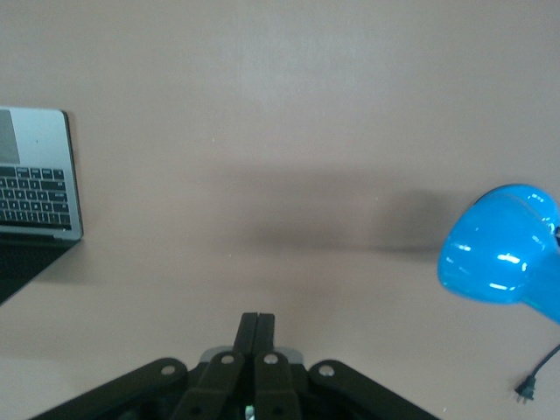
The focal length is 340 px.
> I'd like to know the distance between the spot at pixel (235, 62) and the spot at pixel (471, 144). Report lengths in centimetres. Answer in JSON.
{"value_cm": 36.7}
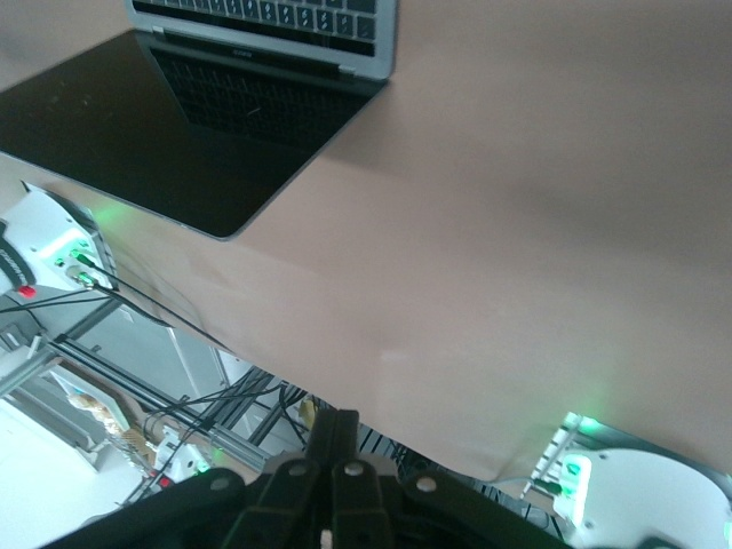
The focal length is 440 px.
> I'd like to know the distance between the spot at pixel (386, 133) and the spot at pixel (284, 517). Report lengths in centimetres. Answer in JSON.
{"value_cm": 35.9}
